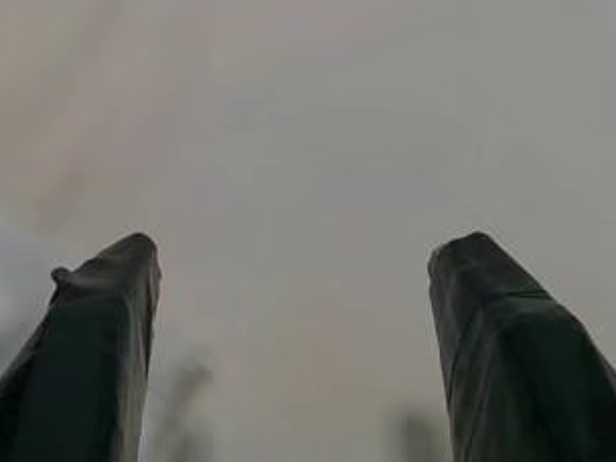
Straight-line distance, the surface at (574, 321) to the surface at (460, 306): 0.7 inches.
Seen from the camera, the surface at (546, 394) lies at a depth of 3.0 inches.
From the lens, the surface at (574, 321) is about 3.3 inches away.
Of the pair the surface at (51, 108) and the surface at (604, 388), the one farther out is the surface at (51, 108).
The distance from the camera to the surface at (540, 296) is 3.5 inches.
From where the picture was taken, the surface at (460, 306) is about 3.9 inches away.
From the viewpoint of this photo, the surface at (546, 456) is 2.9 inches away.
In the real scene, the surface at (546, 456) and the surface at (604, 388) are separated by 0.3 inches, point to point.
